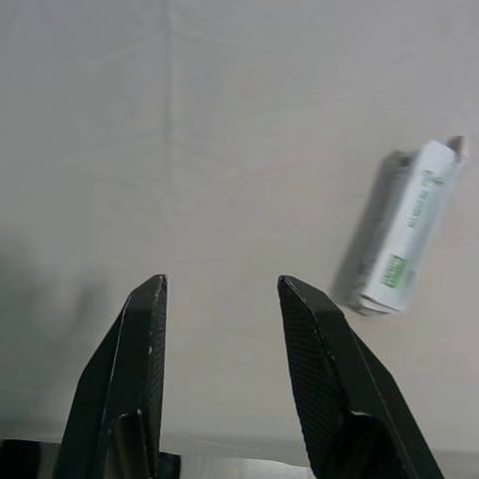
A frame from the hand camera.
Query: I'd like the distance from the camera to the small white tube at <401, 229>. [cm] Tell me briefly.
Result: Close to 30.5 cm.
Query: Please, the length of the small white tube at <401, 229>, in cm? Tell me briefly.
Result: 14.8 cm, roughly.
